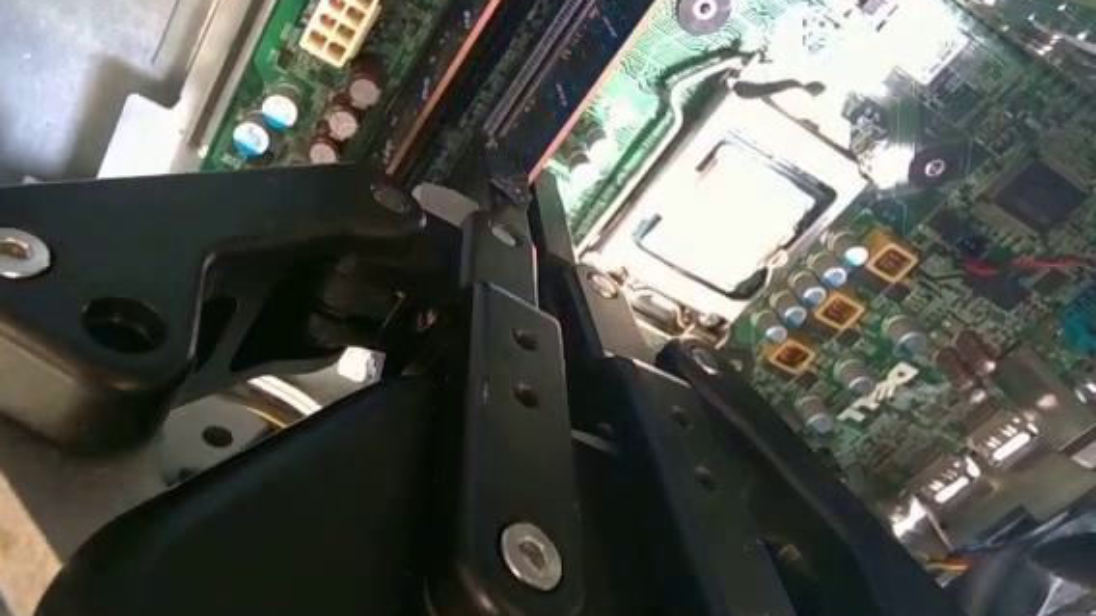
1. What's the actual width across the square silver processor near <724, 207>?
Around 5.6 cm across.
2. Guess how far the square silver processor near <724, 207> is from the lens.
The square silver processor near <724, 207> sits about 18.9 cm away.
